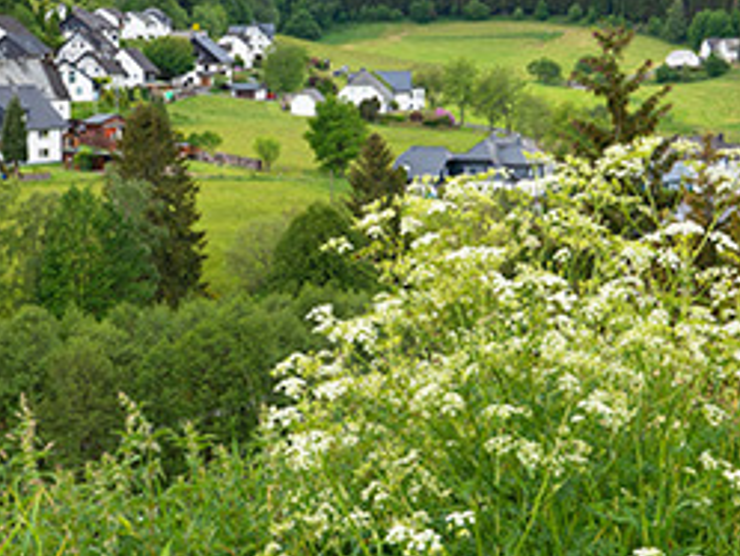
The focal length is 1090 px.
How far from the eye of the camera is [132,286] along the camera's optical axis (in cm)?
5218

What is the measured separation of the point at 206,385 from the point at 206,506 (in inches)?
1315

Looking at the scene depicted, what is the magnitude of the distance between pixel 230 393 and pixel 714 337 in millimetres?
32096

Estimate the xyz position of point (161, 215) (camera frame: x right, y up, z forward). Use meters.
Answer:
(-10.45, 3.22, 55.29)

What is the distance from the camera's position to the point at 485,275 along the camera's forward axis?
4824mm

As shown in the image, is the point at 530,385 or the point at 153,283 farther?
the point at 153,283

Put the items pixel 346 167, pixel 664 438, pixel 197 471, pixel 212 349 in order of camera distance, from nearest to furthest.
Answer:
1. pixel 664 438
2. pixel 197 471
3. pixel 212 349
4. pixel 346 167

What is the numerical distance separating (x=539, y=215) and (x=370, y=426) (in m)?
1.62

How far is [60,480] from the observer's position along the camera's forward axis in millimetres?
4754

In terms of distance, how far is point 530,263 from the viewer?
18.3ft

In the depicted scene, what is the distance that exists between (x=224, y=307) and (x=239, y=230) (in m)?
14.9

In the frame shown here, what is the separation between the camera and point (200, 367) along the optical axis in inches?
1503

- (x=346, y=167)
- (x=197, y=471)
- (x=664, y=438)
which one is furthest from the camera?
(x=346, y=167)

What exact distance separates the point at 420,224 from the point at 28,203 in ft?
165

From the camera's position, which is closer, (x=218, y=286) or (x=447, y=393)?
(x=447, y=393)

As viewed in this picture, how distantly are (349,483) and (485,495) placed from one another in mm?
837

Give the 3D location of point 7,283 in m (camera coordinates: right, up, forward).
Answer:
(-16.40, -0.18, 50.22)

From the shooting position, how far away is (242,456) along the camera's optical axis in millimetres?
5929

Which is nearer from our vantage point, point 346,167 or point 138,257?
point 138,257

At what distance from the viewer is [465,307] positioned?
515 cm

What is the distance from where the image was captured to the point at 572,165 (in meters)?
5.86

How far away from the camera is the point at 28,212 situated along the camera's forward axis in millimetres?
52481

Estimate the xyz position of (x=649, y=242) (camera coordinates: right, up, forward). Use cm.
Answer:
(144, 19, 560)
